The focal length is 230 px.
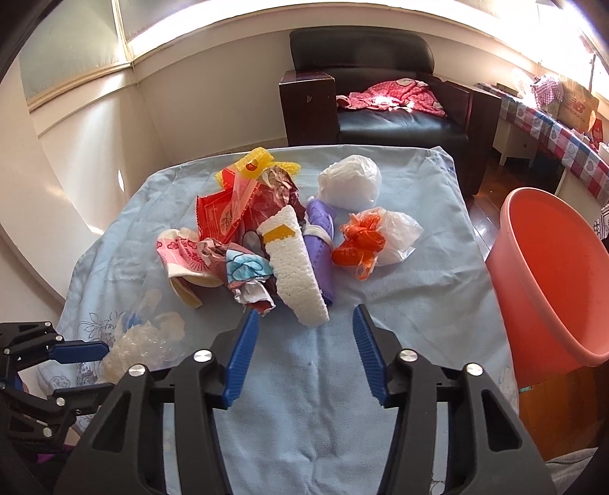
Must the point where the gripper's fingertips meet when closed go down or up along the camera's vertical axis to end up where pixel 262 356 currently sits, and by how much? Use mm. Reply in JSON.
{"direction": "down", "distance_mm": 40}

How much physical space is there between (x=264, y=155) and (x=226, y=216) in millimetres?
103

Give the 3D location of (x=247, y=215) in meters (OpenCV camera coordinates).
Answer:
(-0.053, -0.032, 0.208)

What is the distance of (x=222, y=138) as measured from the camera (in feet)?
4.70

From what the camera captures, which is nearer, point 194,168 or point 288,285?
point 288,285

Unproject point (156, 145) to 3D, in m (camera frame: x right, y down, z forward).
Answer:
(-1.058, -0.747, 1.295)

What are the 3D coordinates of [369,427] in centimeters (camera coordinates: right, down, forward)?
(4.0, 11.0, 11.2)

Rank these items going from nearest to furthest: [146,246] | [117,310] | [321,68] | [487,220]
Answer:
[117,310] → [146,246] → [487,220] → [321,68]

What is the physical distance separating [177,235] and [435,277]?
0.792ft

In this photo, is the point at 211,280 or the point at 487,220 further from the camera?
the point at 487,220

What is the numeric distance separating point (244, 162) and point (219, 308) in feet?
0.66

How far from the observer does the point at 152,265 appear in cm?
23.5

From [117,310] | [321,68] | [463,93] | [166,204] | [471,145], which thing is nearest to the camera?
[117,310]

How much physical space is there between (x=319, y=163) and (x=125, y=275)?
30.4cm

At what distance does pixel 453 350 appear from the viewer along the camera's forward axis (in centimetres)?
13.4

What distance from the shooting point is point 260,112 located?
1.32 meters

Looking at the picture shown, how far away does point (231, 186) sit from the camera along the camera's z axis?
0.813 ft

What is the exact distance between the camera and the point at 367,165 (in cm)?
22.2

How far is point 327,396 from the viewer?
0.13 m

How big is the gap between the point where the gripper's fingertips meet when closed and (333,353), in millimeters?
46

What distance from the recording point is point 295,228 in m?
0.18

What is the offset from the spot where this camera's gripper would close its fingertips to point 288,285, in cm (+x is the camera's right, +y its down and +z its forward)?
(-1.2, -1.4, 2.3)

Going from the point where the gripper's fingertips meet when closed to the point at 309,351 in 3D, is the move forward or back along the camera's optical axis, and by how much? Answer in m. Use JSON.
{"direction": "forward", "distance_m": 0.027}

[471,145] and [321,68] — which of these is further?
[321,68]

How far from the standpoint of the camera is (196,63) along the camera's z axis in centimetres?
97.2

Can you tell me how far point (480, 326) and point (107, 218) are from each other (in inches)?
55.50

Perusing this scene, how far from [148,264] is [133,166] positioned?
132.9 centimetres
